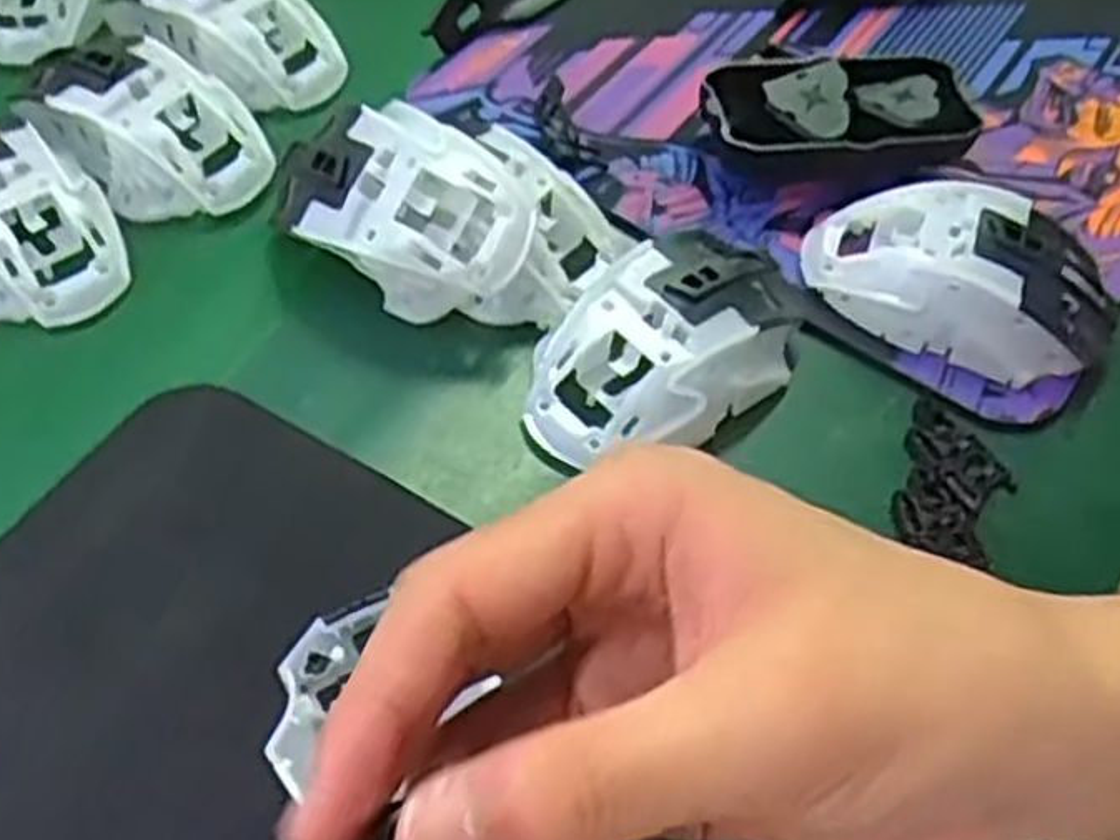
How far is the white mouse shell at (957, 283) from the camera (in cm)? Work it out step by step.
Edges: (806, 233), (1109, 342)
Physical size ~ 12.2 cm
Apparent size = sqrt((1109 - 806)**2 + (342 - 233)**2) = 322 px
Focal length ~ 1220 px
Depth = focal length * physical size / apparent size = 1220 * 12.2 / 322 = 46.2 cm
